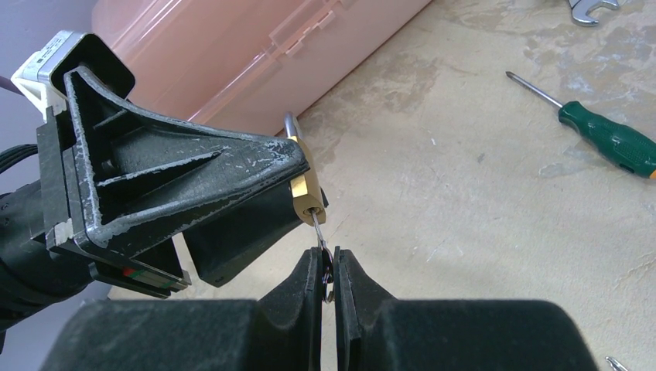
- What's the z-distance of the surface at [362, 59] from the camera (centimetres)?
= 44.3
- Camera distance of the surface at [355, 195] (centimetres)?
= 38.5
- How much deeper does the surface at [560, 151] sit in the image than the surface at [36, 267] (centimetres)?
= 15.1
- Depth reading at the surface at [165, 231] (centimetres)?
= 12.9
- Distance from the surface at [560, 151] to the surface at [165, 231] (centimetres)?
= 31.9
